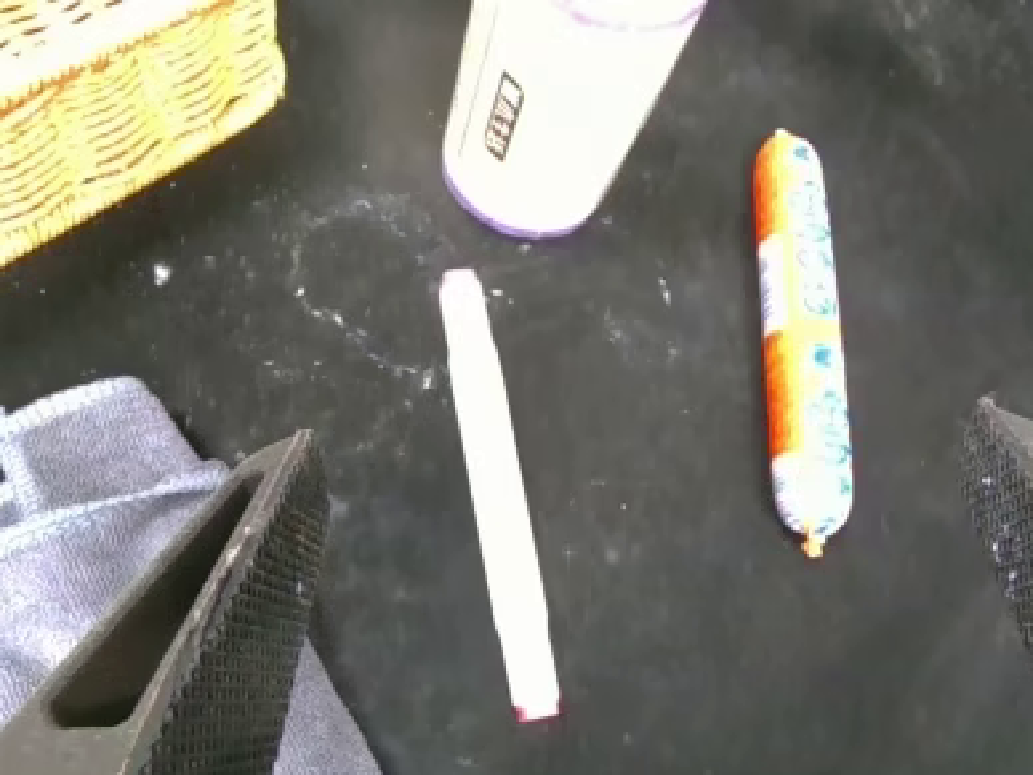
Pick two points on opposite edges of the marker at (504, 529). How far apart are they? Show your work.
True size ≈ 15.6 cm
Edge pixels: (455, 269), (541, 719)
Size in pixels = √((541 - 455)² + (719 - 269)²) = 458 px
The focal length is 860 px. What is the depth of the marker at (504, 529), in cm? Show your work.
Distance = focal length × true size / size in pixels = 860 × 15.6 / 458 = 29.3 cm
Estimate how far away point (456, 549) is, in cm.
27.9
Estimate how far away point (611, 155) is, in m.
0.291
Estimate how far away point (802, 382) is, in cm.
30.9
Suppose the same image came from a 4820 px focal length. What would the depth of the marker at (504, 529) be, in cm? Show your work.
Distance = focal length × true size / size in pixels = 4820 × 15.6 / 458 = 164.2 cm
